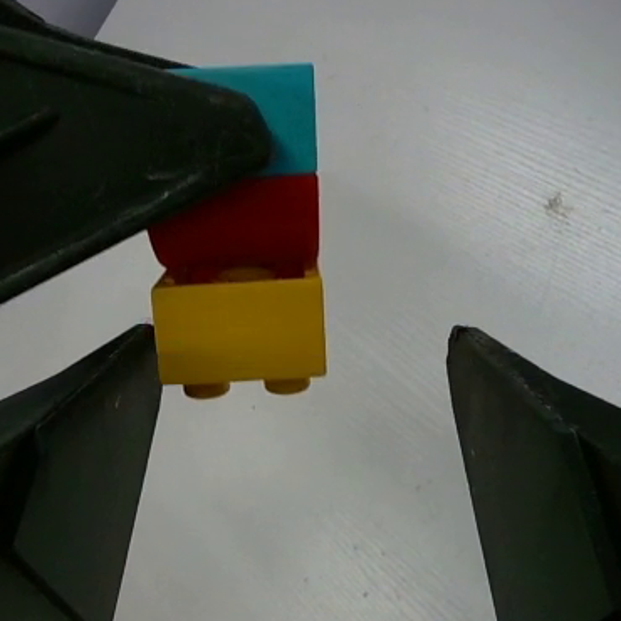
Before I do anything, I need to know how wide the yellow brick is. 0.019 metres.
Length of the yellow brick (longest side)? 0.031 metres.
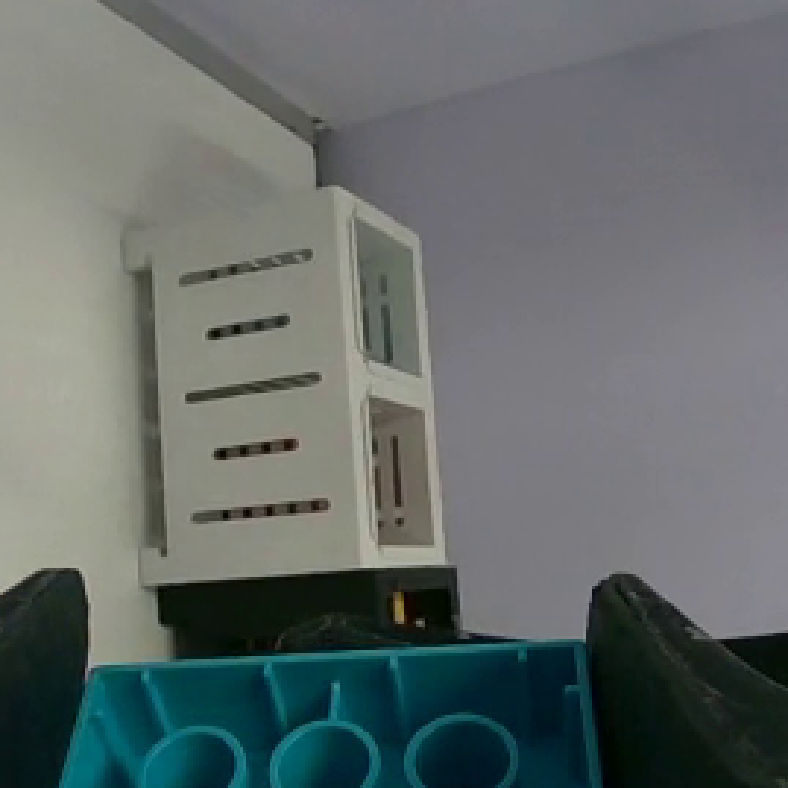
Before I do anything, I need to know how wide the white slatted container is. 0.149 metres.
